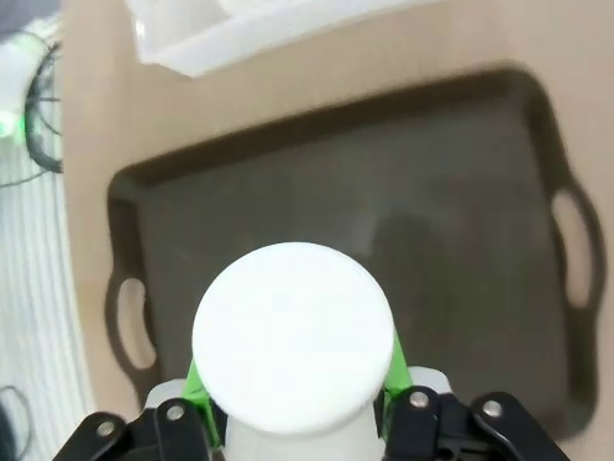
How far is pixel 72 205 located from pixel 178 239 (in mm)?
147

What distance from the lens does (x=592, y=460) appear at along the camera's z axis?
0.290 metres

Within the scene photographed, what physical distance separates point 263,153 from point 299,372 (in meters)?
0.284

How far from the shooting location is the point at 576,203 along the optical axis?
30.2 cm

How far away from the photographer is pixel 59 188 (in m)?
0.620

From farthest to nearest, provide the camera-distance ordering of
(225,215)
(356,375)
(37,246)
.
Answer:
(37,246) → (225,215) → (356,375)

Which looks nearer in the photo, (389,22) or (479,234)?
(479,234)

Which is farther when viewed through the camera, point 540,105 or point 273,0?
point 273,0

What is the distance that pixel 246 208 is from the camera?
0.378 m

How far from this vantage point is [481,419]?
0.093m

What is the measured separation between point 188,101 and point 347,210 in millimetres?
185

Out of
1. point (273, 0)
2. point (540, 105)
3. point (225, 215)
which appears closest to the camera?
point (540, 105)

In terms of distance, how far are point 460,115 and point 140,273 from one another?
0.314 m

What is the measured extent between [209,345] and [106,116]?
1.305 feet

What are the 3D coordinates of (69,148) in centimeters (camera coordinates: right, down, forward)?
(-26.1, -9.2, 44.3)

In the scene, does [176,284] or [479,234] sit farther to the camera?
[176,284]

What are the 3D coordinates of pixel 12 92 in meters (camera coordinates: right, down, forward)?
(-0.485, -0.233, 0.607)

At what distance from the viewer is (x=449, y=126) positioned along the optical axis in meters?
0.336

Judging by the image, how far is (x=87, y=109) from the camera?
43.8 cm

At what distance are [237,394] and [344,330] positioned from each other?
3.1cm

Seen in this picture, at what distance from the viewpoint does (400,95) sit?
337 mm

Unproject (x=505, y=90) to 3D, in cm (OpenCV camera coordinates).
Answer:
(15.4, -10.8, 31.2)

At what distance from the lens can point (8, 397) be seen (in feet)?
2.215
